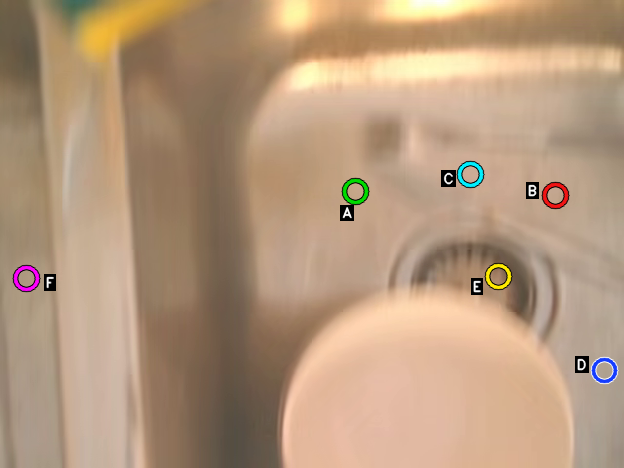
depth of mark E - 15.3 inches
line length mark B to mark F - 13.8 inches
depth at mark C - 15.3 inches
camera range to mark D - 15.1 inches
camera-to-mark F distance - 15.2 inches
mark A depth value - 15.3 inches
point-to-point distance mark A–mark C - 3.0 inches
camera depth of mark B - 15.4 inches
